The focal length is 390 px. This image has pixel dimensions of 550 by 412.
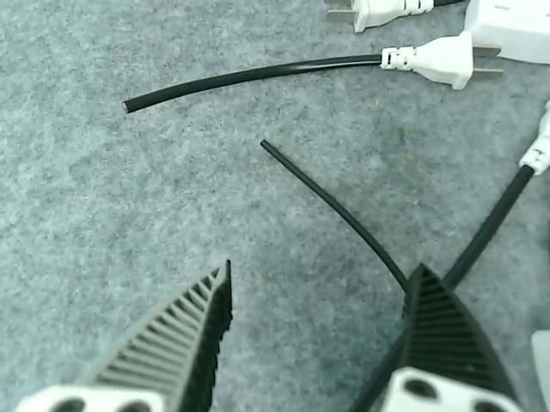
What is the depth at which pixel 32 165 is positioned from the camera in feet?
0.624

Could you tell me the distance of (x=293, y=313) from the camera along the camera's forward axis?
156 millimetres

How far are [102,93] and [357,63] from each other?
0.129 meters

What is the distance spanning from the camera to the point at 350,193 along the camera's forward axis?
0.170 m

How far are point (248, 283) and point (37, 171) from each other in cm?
11.8

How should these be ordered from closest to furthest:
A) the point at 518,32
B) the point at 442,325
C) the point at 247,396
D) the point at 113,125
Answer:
the point at 442,325
the point at 247,396
the point at 518,32
the point at 113,125

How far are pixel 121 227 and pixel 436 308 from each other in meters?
0.136

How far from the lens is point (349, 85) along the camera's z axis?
0.617 ft

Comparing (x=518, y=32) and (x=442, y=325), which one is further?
(x=518, y=32)

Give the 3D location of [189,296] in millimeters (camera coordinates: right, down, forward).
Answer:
(-22, 24, 104)

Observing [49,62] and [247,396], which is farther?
[49,62]

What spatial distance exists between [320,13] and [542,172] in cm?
13.1

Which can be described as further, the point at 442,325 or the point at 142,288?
the point at 142,288

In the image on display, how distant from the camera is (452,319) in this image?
87 millimetres

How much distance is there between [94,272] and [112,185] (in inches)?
1.59

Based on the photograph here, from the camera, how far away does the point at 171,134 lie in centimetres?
18.8

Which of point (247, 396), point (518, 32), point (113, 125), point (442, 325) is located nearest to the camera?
point (442, 325)

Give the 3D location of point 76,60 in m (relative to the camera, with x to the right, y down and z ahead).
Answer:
(-0.106, -0.078, 0.209)

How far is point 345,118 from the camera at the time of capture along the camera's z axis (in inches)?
7.17

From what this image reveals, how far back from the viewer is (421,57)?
0.176 m

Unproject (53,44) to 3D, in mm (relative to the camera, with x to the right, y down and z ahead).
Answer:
(-121, -89, 214)

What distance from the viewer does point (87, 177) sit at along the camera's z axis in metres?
0.185

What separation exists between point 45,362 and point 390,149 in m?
0.171
